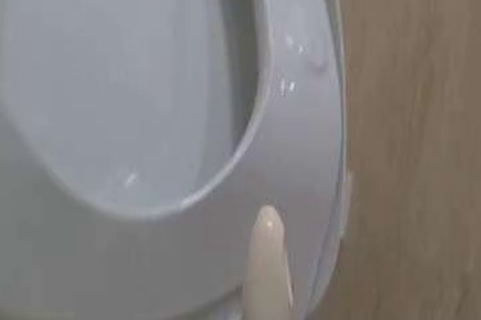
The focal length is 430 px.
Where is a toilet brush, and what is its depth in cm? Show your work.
Pixel: (267, 283)
Opposite edges: (243, 299), (294, 299)
Span in pixels = 294 - 243 = 51 px
Physical span ~ 2.2 cm
Distance = focal length * physical span / span in pixels = 430 * 2.2 / 51 = 18.5 cm
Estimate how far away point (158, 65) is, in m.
0.339
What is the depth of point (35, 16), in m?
0.293
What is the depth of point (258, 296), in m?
0.188
